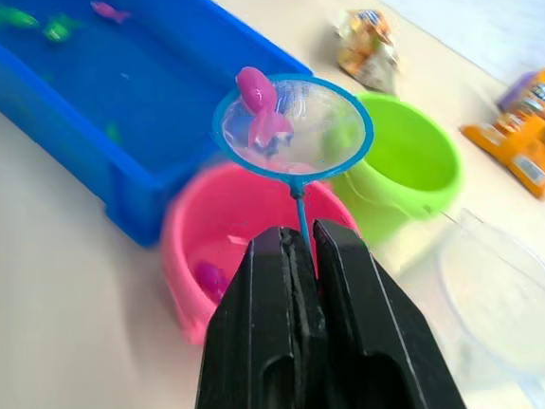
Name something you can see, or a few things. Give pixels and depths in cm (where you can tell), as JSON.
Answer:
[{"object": "net", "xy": [317, 131]}, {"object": "pink fish", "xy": [261, 107], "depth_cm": 17.9}]

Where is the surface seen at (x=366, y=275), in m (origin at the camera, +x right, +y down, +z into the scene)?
(0.017, 0.013, 0.065)

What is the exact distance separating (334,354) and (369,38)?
485 mm

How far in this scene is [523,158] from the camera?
49.1 cm

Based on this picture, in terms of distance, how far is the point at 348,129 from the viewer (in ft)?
0.567

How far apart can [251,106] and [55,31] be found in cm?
27.1

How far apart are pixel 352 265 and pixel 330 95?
13.7 cm

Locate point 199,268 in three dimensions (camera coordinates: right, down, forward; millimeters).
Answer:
(-50, 43, 254)

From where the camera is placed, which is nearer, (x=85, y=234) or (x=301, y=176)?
(x=301, y=176)

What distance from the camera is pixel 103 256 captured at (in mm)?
271

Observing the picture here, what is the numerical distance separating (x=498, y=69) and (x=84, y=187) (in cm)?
73.1

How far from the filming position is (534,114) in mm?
493

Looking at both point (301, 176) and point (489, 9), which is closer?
point (301, 176)

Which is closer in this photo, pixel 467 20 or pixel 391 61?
pixel 391 61

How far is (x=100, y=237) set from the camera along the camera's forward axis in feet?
0.914

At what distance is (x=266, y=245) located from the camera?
77 millimetres

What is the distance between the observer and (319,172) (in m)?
0.157

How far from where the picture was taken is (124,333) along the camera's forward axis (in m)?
0.249
